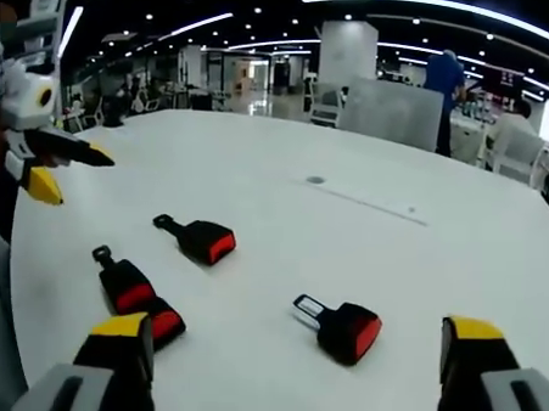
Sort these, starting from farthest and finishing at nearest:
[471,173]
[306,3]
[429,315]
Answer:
[306,3]
[471,173]
[429,315]

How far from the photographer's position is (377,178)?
57.9 cm

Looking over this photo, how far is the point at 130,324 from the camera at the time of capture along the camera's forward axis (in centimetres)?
9.0

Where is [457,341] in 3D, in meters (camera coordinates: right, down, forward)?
(0.070, 0.053, 0.071)

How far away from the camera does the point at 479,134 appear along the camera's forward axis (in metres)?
2.000

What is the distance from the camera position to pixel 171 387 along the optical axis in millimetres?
162

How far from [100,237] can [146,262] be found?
116mm

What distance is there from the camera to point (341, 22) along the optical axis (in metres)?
3.895

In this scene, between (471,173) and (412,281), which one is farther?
(471,173)

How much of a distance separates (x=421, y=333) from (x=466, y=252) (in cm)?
20.4

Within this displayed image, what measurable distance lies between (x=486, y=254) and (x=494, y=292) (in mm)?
96

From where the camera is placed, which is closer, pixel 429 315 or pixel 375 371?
pixel 375 371

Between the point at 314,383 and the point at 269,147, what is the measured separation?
68.7 centimetres

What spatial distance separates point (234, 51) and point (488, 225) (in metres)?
6.787

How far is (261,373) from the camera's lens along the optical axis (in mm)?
183

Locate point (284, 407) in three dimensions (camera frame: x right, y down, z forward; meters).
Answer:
(0.005, 0.158, 0.155)

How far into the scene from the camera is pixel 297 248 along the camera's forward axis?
13.33 inches

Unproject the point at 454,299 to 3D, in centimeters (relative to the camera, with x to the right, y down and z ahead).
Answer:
(22.0, 11.7, 24.4)

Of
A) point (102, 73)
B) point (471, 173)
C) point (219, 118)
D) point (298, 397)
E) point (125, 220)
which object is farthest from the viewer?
point (102, 73)

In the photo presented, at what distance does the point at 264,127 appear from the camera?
1.061m

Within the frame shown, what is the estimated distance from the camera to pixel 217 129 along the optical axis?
1010 mm

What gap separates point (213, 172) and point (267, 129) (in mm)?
498

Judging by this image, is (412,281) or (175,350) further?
(412,281)
